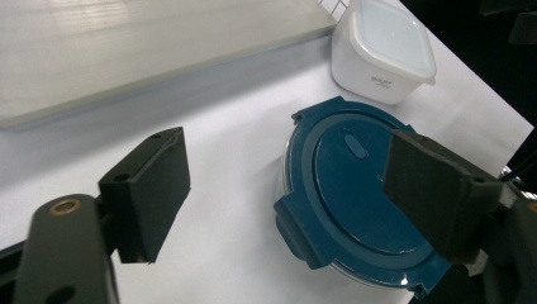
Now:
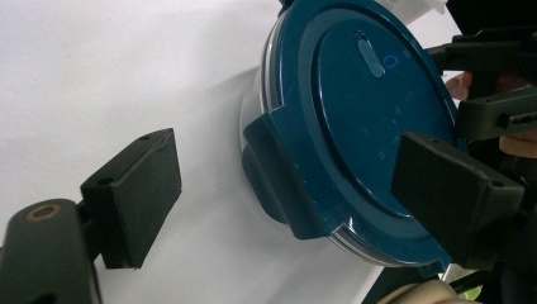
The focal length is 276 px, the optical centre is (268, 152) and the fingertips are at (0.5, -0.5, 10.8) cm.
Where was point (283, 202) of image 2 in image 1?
[300, 247]
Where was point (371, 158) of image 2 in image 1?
[357, 217]
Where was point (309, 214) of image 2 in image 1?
[314, 253]
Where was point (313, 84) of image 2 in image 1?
[313, 174]
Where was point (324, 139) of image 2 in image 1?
[323, 209]
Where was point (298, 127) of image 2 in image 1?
[302, 204]
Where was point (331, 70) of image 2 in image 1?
[324, 162]
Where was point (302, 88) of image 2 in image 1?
[304, 179]
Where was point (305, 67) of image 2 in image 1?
[307, 163]
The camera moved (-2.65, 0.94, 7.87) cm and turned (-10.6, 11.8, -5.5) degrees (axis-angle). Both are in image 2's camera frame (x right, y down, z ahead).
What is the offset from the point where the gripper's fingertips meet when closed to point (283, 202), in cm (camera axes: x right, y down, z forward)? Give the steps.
Match in image 1: (300, 247)
Lens distortion: small
Without the rotation = (300, 247) rotated by (10.6, -11.8, 5.5) degrees = (236, 192)
Parallax in x = 236 - 283 = -47 px
Pixels from centre = 236 - 268 = -32 px
Depth = (focal length * move right - pixels from centre * move ahead) / parallax = (276 * (-2.65) - (-32) * 7.87) / (-47) = (-731.4 - (-251.84)) / (-47) = -479.56 / (-47) = 10.2 cm
Right of the camera = (x - centre x) * depth / focal length = (283 - 268) * 10.2 / 276 = 0.6 cm
Down from the camera = (y - centre y) * depth / focal length = (202 - 152) * 10.2 / 276 = 1.8 cm
From the fingertips = (right, down, depth) - fingertips = (0.6, 1.8, 10.2) - (0.5, -0.5, 10.8) = (0.1, 2.3, -0.6) cm
Between the fingers? no
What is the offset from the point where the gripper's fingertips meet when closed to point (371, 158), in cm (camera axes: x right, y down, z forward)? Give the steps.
Match in image 1: (357, 217)
Lens distortion: small
Without the rotation = (357, 217) rotated by (10.6, -11.8, 5.5) degrees = (292, 168)
Parallax in x = 292 - 371 = -79 px
Pixels from centre = 292 - 268 = 24 px
Depth = (focal length * move right - pixels from centre * move ahead) / parallax = (276 * (-2.65) - 24 * 7.87) / (-79) = (-731.4 - 188.88) / (-79) = -920.28 / (-79) = 11.6 cm
Right of the camera = (x - centre x) * depth / focal length = (371 - 268) * 11.6 / 276 = 4.3 cm
Down from the camera = (y - centre y) * depth / focal length = (158 - 152) * 11.6 / 276 = 0.3 cm
From the fingertips = (right, down, depth) - fingertips = (4.3, 0.3, 11.6) - (0.5, -0.5, 10.8) = (3.8, 0.8, 0.8) cm
Between the fingers? maybe
